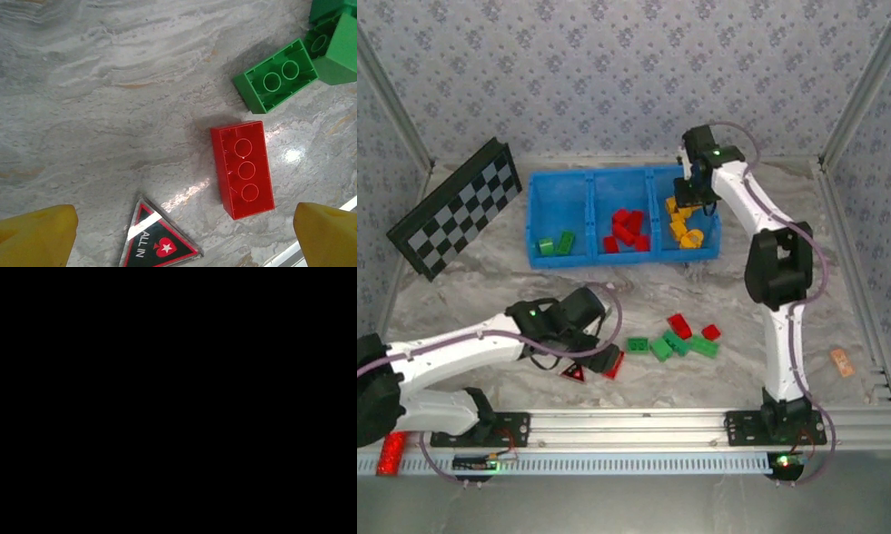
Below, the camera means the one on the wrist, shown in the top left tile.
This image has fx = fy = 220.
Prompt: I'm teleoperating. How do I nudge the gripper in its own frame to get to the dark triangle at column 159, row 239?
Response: About 0.7 in left, 2.6 in down and 1.6 in forward.

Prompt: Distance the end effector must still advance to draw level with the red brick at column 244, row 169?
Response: The red brick at column 244, row 169 is 2.4 in ahead.

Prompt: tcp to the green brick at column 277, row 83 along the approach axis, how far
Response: It's 3.2 in.

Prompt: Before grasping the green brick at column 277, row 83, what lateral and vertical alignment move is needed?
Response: 2.5 in right and 1.5 in up, roughly.

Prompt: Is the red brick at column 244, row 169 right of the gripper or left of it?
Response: Right.

